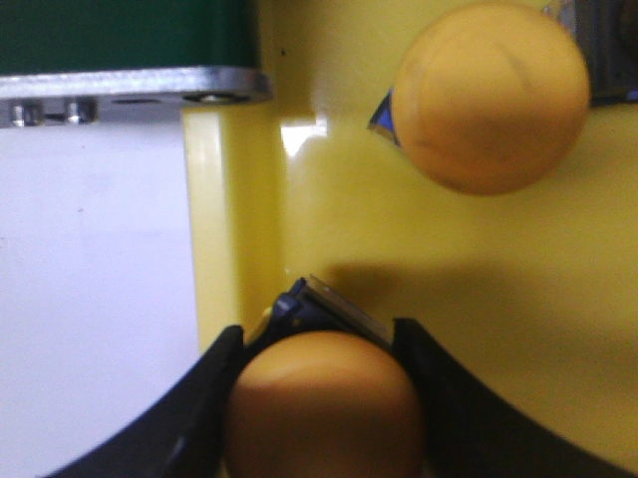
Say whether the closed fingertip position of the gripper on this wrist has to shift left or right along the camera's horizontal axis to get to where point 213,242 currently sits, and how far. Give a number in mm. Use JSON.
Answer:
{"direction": "left", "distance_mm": 35}

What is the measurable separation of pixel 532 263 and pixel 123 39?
145 millimetres

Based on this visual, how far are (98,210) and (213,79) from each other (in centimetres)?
10.2

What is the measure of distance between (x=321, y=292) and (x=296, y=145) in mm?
66

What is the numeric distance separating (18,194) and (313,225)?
112mm

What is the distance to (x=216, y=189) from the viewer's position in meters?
0.151

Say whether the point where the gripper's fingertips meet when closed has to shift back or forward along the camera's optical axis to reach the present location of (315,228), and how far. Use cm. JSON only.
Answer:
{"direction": "forward", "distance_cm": 6.2}

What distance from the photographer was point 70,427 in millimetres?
197

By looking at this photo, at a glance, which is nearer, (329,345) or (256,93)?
(329,345)

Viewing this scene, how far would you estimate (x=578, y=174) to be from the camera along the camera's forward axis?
169mm

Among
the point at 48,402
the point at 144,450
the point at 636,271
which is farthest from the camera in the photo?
the point at 48,402

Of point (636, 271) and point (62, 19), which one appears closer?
point (62, 19)

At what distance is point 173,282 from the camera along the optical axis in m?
0.187

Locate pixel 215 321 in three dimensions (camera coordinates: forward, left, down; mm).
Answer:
(157, 32, 30)

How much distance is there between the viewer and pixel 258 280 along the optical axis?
166mm

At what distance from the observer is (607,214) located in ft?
0.556

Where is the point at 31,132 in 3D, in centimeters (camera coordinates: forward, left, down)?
(18.4, 10.6, -3.5)

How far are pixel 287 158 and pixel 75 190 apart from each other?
81mm

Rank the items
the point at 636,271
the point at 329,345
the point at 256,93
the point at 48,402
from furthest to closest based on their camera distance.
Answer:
the point at 48,402 > the point at 636,271 > the point at 256,93 > the point at 329,345

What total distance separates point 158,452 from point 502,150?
0.081 metres

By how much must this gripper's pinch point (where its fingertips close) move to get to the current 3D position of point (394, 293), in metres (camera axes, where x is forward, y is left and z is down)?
(0.062, -0.026, -0.008)

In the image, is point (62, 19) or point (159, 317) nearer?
point (62, 19)

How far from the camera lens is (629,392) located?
7.04 inches

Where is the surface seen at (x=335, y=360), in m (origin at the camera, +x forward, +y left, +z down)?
(0.090, -0.004, 0.024)

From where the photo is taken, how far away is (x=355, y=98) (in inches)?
6.77

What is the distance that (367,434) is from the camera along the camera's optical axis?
85 mm

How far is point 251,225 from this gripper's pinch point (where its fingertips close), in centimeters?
6.1
